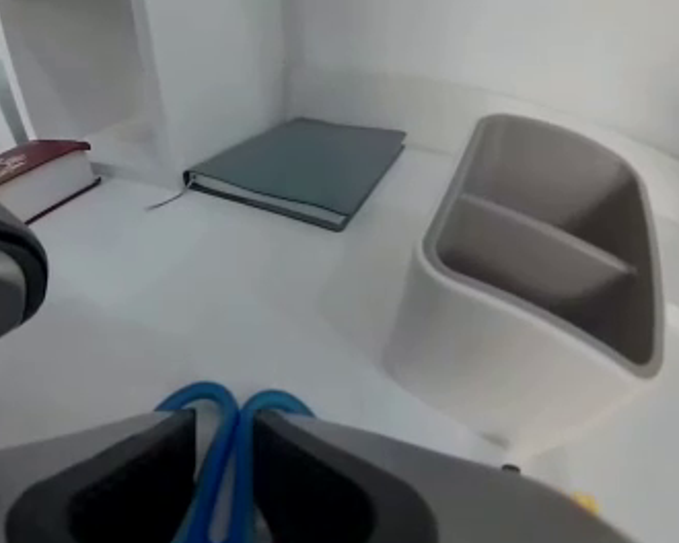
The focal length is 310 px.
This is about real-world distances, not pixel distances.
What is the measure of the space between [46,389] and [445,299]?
0.17 metres

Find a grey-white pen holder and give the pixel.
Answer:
(540,272)

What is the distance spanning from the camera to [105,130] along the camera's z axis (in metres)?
0.36

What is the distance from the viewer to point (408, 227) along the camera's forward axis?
241 millimetres

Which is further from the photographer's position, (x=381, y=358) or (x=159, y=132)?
(x=159, y=132)

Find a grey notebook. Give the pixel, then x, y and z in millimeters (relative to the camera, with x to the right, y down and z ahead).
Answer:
[303,173], at (-28, -83, 259)

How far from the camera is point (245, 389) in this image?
0.12 meters

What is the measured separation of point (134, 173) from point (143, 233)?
0.11 metres

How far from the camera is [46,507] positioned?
0.099 ft

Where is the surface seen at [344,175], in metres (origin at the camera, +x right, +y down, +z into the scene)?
(0.007, -0.080, 0.263)

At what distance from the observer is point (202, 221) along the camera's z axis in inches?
8.47

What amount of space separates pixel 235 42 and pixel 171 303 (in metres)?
0.27

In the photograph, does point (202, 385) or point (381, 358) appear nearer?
point (202, 385)

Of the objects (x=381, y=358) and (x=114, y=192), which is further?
(x=114, y=192)

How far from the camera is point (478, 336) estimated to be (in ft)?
0.33

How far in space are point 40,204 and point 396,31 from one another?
1.412 ft

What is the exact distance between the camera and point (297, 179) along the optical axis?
0.25 meters

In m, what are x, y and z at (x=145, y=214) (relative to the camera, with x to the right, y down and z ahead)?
(-0.154, -0.047, 0.214)

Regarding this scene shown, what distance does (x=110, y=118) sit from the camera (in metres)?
0.36
